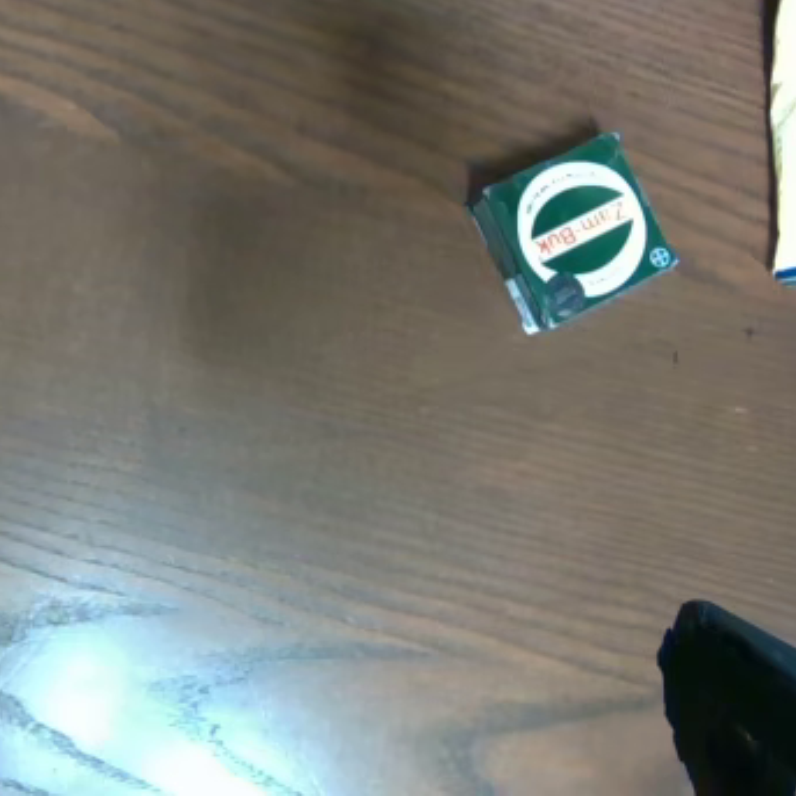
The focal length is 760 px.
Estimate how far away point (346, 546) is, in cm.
31.2
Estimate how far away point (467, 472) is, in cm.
31.9
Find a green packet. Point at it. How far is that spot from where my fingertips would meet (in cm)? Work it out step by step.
Where the fingertips would meet: at (288, 647), depth ≈ 9.5 cm
Green packet: at (572, 230), depth ≈ 30.6 cm
Forward = object depth - fingertip depth = 30.6 - 9.5 = 21.1 cm
Right of the fingertips ≈ 11.3 cm
Down from the fingertips ≈ -9.5 cm
Straight-line distance = √(forward² + right² + down²) = √(21.1² + 11.3² + (-9.5)²) = 25.8 cm
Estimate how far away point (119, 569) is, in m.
0.30
